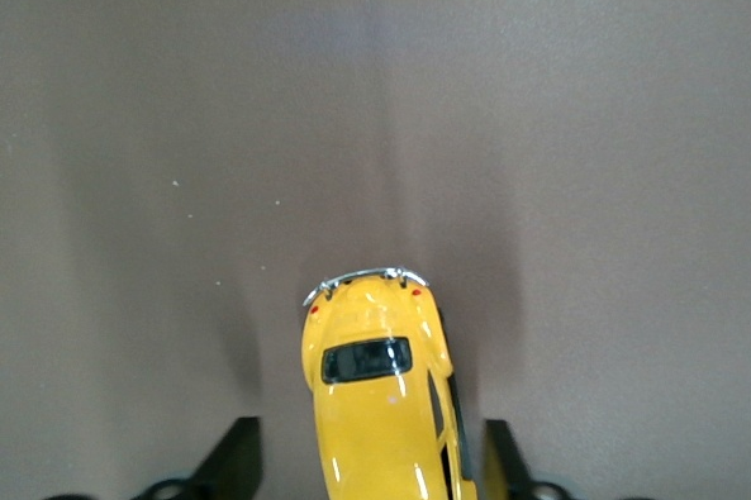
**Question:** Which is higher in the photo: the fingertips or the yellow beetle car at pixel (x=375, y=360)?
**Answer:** The yellow beetle car at pixel (x=375, y=360) is higher in the photo.

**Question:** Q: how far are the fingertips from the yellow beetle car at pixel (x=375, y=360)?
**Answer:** The gap is 0.044 meters.

